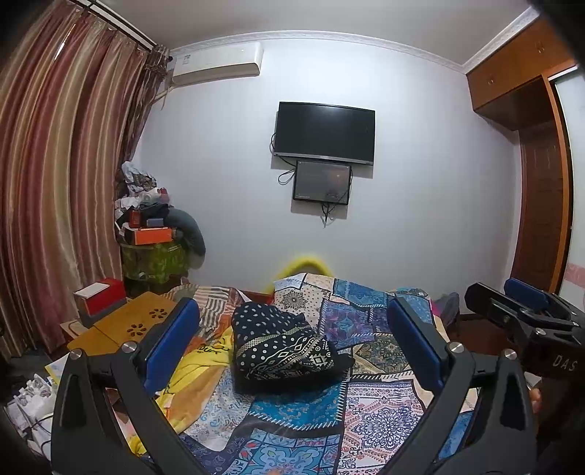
(1) Report the depth value at the patchwork bedspread at pixel (366, 413). No need to be exact.
Solution: 0.3 m
(2) Which one is more distant from the lens: the cluttered stand at pixel (154, 252) or the surface at (203, 320)?
Solution: The cluttered stand at pixel (154, 252)
(3) What is the distance between the camera and the yellow cloth at pixel (197, 369)? No need to be exact.
Solution: 0.4 m
(4) Let me know the depth of the wall TV at pixel (324, 133). No need to be exact.
Solution: 1.5 m
(5) How far away does the surface at (409, 330) sit from the point where this was shot? No need to be exact.
Solution: 0.1 m
